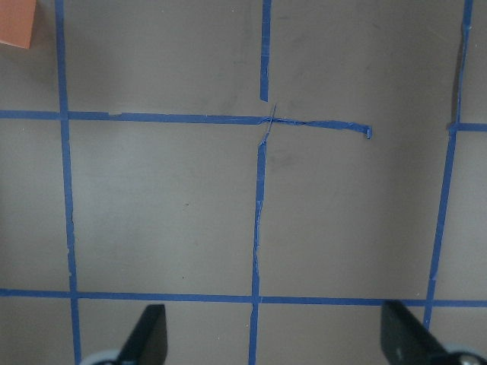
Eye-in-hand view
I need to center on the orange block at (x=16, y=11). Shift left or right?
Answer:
left
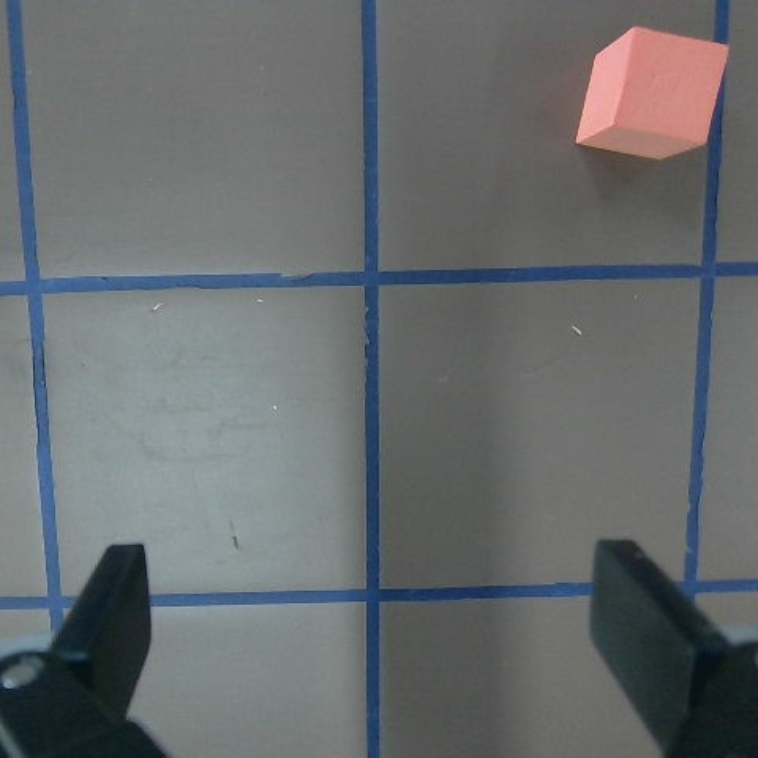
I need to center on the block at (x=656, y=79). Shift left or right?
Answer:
right
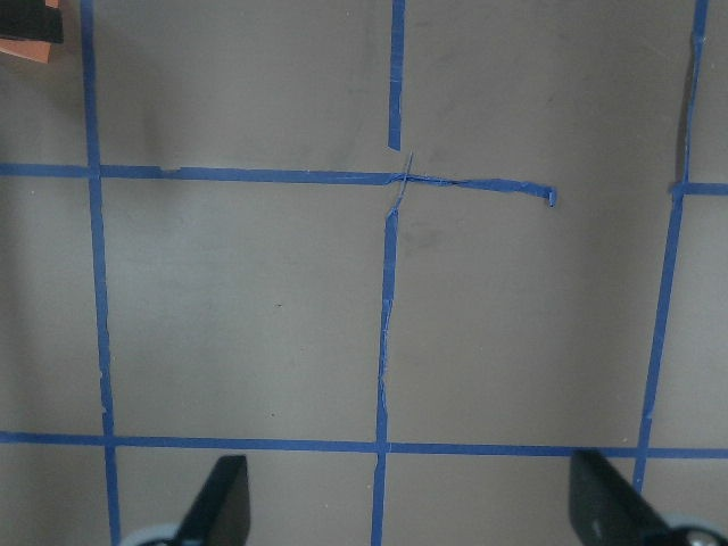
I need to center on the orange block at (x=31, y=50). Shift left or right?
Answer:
left
